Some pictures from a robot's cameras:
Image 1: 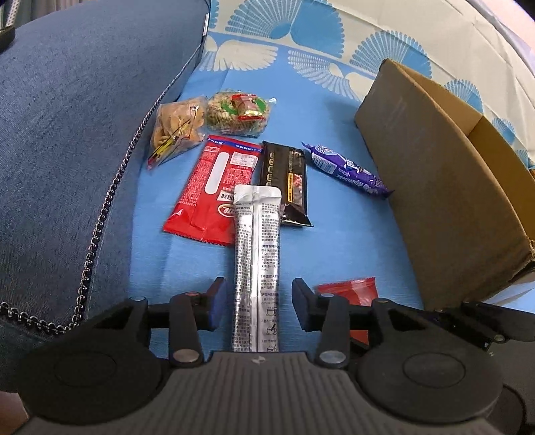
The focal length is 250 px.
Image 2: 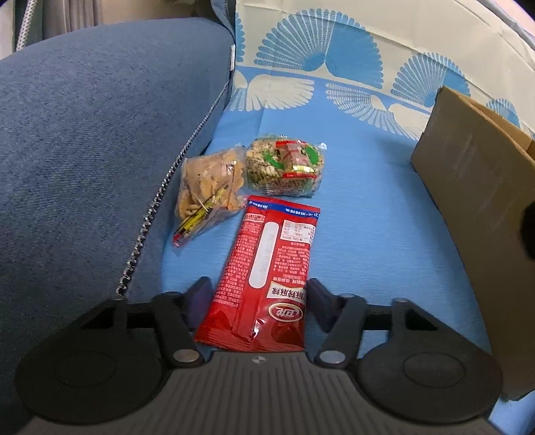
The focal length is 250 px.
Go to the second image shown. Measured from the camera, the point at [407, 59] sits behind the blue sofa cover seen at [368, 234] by 7.1 in.
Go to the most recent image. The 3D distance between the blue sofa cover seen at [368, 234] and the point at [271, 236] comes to 3.6 in.
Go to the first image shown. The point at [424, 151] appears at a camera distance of 8.4 in.
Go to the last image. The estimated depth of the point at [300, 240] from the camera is 7.3 in.
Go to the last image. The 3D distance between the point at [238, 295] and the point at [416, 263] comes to 6.3 in.
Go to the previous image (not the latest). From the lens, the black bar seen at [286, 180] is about 9.1 in away.
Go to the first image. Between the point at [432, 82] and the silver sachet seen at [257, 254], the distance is 16.0 in.
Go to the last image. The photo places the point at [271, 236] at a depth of 7.3 in.
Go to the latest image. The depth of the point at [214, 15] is 14.3 in.
